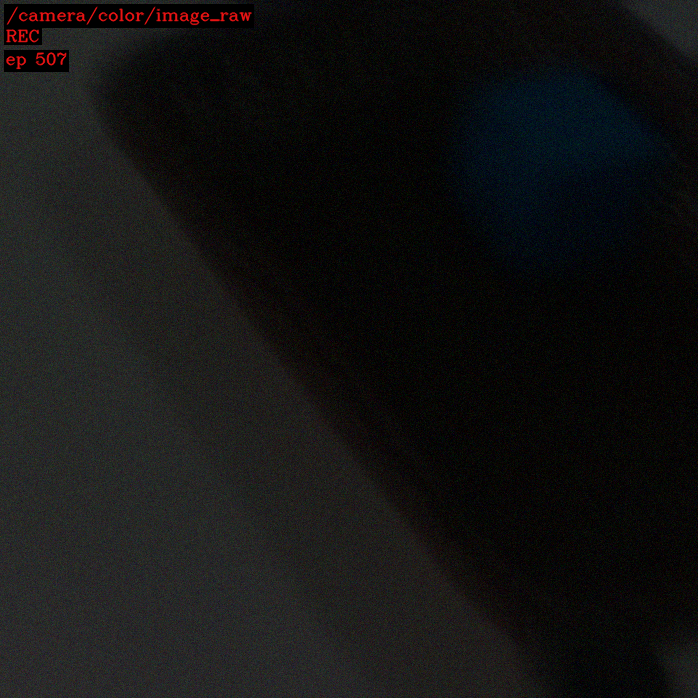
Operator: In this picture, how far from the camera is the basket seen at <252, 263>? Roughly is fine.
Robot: About 541 mm
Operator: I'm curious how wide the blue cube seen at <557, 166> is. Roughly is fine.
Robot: About 81 mm
